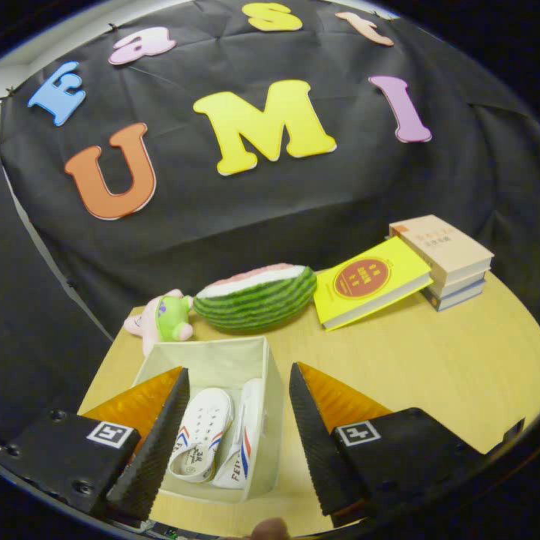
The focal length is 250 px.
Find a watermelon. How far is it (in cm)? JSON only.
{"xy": [253, 301], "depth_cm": 51.3}
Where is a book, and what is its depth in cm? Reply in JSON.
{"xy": [384, 274], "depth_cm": 47.9}
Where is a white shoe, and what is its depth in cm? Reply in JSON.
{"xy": [207, 417], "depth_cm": 34.6}
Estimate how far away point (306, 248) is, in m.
0.761
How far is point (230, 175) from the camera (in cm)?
65.8
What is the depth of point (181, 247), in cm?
77.4
